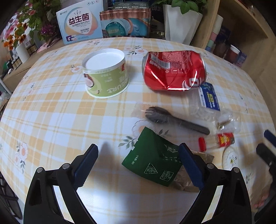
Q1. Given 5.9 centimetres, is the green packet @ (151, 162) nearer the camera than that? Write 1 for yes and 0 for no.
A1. 0

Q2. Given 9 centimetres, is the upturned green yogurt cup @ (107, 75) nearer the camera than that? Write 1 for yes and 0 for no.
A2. 0

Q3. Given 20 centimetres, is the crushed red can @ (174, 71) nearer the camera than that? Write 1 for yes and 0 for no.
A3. 1

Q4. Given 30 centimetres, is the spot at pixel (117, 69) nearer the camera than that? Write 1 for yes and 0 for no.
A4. 1

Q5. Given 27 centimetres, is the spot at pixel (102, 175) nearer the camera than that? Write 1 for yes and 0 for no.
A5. 1

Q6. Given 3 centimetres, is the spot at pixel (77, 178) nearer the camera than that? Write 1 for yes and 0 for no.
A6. 0

